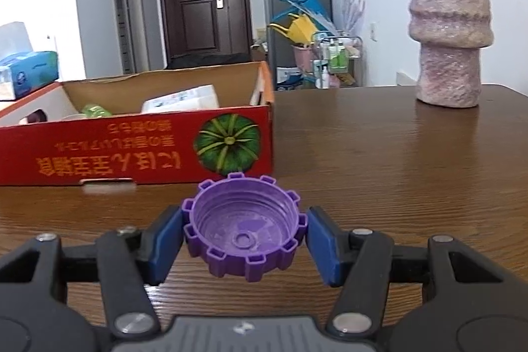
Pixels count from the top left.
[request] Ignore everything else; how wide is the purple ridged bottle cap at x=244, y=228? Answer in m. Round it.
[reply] Probably around 0.05 m.
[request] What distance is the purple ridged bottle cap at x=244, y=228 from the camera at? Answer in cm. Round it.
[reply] About 15 cm from the camera.
